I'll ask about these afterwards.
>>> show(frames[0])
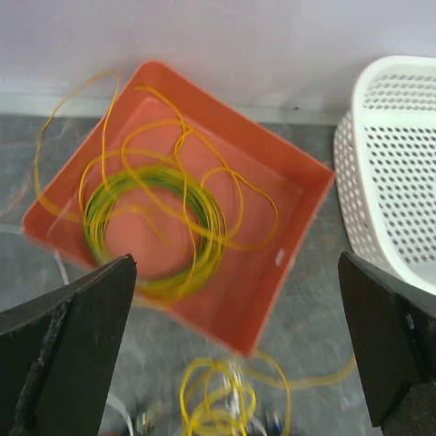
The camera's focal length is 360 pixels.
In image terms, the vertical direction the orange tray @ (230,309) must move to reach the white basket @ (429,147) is up.
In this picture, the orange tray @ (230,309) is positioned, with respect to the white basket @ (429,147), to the left.
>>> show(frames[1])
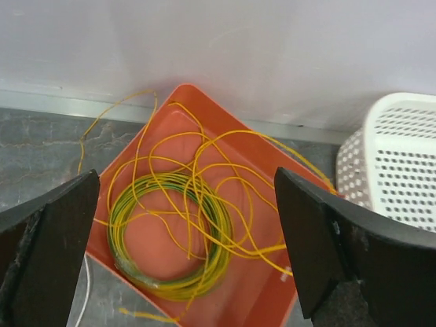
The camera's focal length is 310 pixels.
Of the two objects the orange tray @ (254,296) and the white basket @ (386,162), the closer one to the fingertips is the orange tray.
